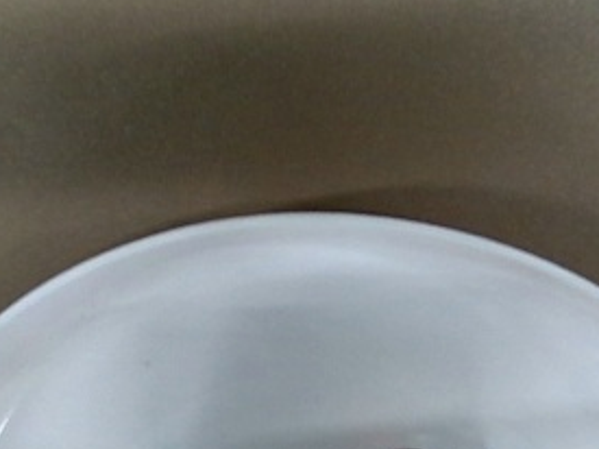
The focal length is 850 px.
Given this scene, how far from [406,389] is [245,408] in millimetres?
32

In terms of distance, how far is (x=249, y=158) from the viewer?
155mm

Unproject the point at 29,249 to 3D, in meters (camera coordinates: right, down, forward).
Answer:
(-0.052, 0.005, 0.165)

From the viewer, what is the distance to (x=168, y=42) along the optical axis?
151mm

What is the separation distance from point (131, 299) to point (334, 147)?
47 millimetres

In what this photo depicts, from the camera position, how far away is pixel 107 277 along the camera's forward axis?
0.151 meters

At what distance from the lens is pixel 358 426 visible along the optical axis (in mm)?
162

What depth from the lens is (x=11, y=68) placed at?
0.156 meters

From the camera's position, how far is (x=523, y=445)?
15.8 centimetres

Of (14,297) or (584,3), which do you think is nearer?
(584,3)

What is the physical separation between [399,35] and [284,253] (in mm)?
43

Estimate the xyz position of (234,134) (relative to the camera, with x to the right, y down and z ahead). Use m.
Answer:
(-0.012, -0.016, 0.154)

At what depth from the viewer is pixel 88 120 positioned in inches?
6.17

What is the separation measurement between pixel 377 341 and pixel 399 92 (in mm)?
45

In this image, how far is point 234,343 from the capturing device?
0.159 m

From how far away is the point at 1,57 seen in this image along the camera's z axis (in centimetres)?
15.6

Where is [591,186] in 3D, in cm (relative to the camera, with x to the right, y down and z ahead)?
(5.2, -0.7, 14.8)

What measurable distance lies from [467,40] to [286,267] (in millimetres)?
50

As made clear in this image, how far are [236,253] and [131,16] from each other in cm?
4.5
